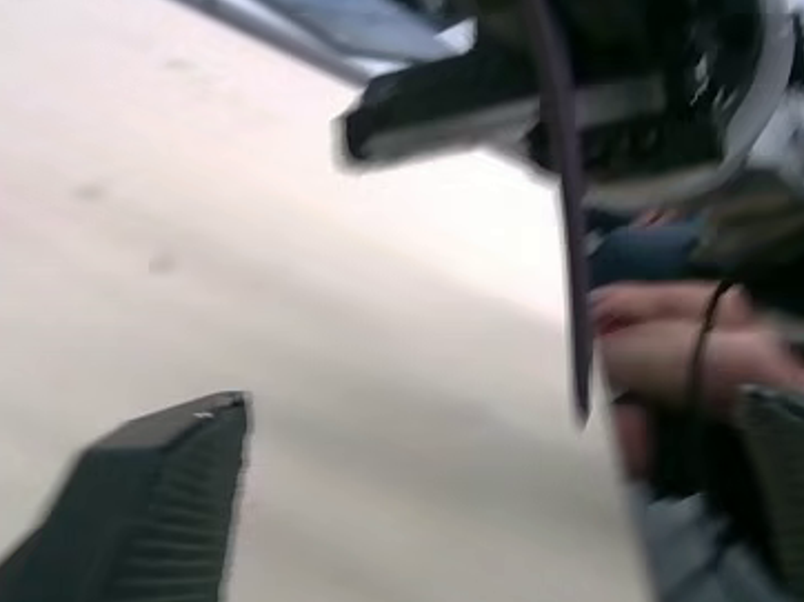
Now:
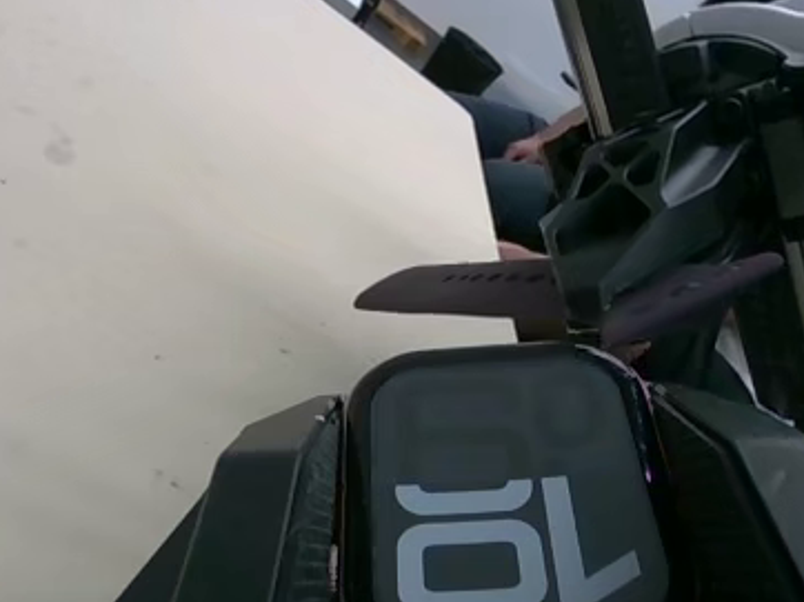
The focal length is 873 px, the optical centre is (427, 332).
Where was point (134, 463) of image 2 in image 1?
hidden
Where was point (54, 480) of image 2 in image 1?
hidden
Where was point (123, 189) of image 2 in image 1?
[205, 285]
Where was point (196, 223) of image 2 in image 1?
[268, 304]
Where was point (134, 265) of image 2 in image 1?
[211, 340]
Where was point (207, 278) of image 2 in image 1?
[275, 345]
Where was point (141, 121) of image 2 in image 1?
[224, 231]
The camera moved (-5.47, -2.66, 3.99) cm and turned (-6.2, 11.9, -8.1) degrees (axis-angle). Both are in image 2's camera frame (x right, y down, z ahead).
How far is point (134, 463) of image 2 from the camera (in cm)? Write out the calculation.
Match in image 1: hidden, so can't triangulate
Depth ≈ 20.0 cm
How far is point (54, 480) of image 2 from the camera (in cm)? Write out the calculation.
Match in image 1: hidden, so can't triangulate
Depth ≈ 18.2 cm
